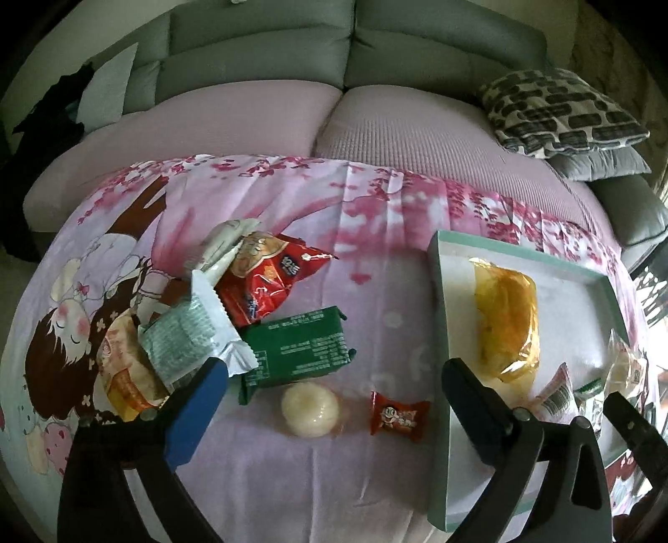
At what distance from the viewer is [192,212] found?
24.4cm

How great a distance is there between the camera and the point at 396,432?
0.148 meters

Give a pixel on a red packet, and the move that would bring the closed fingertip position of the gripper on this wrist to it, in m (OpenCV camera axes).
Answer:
[267,284], offset (-0.043, -0.037, 0.037)

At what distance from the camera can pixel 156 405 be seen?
0.121 meters

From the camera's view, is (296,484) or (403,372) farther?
(403,372)

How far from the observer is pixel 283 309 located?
7.71 inches

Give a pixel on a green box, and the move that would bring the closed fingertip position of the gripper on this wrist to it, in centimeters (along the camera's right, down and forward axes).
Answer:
(299, 349), offset (-2.1, 0.4, 2.7)

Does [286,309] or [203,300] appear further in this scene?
[286,309]

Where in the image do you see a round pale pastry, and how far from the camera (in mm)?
(310, 409), 129 mm

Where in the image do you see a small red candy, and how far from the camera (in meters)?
[399, 414], 0.144 meters

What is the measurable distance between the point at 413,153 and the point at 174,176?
1.180ft

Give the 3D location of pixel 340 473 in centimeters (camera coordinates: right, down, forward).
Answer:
(0.5, 12.0, 13.4)

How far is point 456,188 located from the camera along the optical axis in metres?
0.294

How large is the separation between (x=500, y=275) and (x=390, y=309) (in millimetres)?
91

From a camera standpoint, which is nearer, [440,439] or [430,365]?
[440,439]

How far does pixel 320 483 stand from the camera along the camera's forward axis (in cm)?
13.0

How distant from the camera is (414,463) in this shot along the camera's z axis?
0.450ft

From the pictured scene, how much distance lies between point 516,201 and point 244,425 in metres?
0.433

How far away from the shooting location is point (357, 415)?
156 millimetres

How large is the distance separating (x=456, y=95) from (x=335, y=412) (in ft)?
3.006

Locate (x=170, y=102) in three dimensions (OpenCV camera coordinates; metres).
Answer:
(-0.548, -0.622, 0.561)
